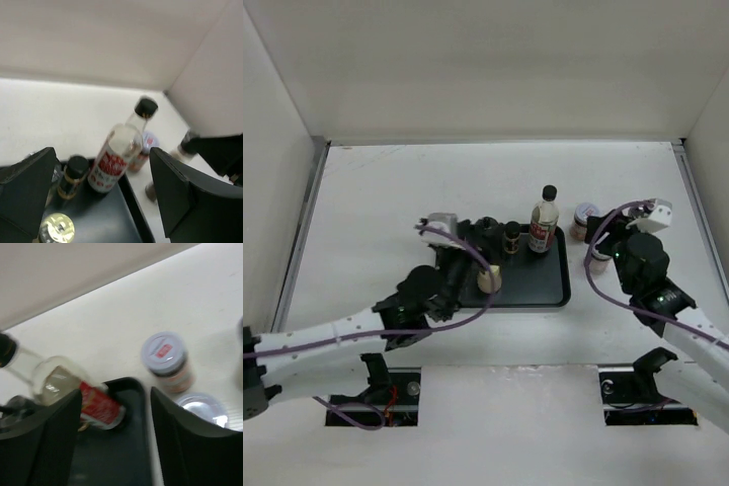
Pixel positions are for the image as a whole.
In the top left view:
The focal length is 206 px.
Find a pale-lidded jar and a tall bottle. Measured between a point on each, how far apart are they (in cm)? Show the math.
Pale-lidded jar: pixel (55, 231), depth ≈ 27.3 cm
Tall bottle: pixel (115, 163), depth ≈ 36.6 cm
Difference in the image plane ≈ 11.2 cm
Depth difference = 36.6 − 27.3 = 9.3 cm
Total distance = √(difference in the image plane² + depth difference²) = √(11.2² + 9.3²) = 14.6 cm
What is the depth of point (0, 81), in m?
0.589
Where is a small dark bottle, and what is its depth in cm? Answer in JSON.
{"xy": [72, 176], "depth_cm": 36.3}
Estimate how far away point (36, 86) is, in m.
0.633
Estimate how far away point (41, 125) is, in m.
0.535
